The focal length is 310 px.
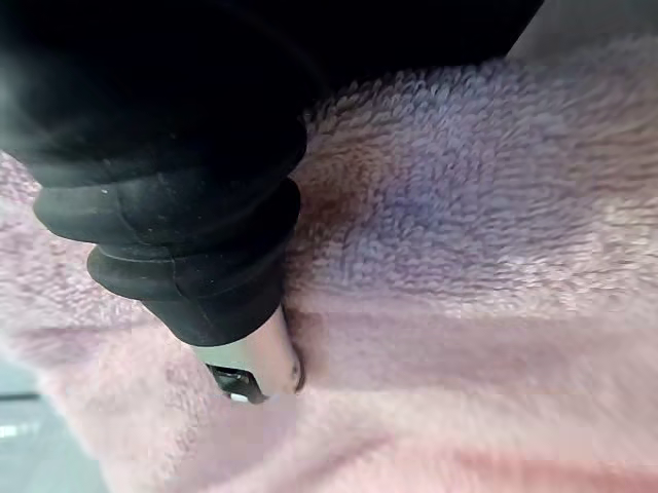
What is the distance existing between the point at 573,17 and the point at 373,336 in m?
0.094

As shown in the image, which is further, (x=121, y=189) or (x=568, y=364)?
(x=568, y=364)

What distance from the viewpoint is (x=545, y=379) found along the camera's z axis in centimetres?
9.3

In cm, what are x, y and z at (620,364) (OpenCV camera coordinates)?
(8.4, 3.0, 8.7)

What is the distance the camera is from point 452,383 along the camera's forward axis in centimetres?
9.7

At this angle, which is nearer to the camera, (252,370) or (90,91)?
(90,91)

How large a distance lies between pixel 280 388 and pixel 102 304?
0.060 m

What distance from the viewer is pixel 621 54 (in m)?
0.071

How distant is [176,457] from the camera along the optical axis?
119mm

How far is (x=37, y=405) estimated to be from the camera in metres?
0.121

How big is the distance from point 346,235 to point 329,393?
0.209 feet

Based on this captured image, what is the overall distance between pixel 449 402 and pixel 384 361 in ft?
0.088

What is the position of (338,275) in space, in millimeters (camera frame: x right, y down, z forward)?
(4, 4, 80)

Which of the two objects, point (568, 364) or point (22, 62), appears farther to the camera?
point (568, 364)

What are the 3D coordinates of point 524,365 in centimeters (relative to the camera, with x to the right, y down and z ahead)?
(5.9, 3.1, 9.1)

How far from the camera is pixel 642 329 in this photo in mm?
81

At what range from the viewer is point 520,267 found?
73 mm

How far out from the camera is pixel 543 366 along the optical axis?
91 mm

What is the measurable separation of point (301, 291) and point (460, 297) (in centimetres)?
4.1

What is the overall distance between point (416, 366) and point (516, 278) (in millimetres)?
39

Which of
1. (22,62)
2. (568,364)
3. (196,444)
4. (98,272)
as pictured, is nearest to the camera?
(22,62)

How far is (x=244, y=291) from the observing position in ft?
0.208

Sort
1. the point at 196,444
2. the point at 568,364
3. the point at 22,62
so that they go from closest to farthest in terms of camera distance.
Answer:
the point at 22,62 → the point at 568,364 → the point at 196,444
